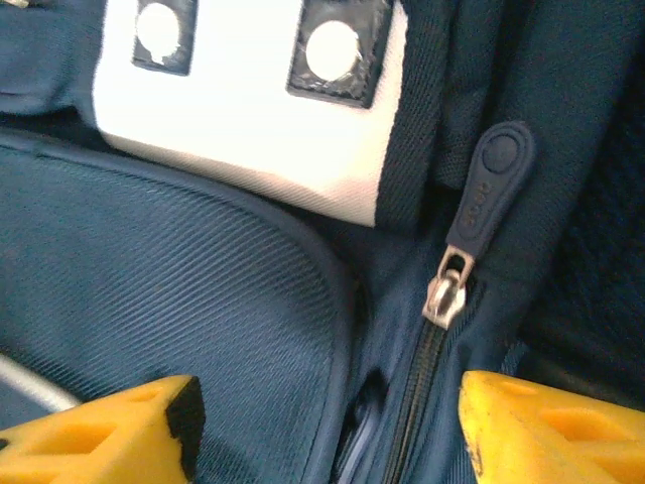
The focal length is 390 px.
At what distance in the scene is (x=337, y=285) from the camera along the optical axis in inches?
4.37

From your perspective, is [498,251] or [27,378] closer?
[498,251]

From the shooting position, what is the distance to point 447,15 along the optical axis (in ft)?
0.272

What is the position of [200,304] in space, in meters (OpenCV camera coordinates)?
(-0.040, 0.020, 0.124)

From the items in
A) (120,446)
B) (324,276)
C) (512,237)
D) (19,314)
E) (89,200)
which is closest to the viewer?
(120,446)

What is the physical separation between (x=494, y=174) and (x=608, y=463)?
5.5 cm

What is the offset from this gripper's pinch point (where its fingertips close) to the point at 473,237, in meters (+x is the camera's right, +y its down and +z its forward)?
(0.032, -0.037, -0.005)

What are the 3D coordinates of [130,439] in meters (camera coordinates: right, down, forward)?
(-0.032, 0.032, 0.063)

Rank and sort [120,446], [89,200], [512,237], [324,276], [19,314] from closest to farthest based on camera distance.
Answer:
[120,446] → [512,237] → [324,276] → [89,200] → [19,314]

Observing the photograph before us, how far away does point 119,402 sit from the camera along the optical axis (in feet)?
0.248

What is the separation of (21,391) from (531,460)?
0.185m

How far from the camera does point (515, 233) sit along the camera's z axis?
0.287ft

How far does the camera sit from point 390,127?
9.4cm

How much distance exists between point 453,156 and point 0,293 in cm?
18.1

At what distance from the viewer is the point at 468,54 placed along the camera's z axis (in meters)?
0.085

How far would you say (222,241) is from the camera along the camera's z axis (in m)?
0.117

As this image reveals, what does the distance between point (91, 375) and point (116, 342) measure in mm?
22

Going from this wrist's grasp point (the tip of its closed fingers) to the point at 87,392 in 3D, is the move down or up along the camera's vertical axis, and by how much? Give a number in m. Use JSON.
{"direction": "down", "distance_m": 0.023}

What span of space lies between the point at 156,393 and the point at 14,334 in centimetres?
12.4

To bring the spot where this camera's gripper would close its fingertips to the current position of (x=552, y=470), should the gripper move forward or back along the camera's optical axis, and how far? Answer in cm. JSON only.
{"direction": "back", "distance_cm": 3.5}

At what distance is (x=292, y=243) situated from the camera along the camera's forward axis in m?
0.111

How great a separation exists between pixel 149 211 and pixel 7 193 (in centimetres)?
6.9

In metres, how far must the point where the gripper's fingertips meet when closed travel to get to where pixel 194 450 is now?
0.034

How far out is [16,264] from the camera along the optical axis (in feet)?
0.502

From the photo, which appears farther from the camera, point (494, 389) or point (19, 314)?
point (19, 314)

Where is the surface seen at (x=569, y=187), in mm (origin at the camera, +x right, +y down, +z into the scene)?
(53, -12, 84)

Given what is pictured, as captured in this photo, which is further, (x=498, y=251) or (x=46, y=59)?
(x=46, y=59)
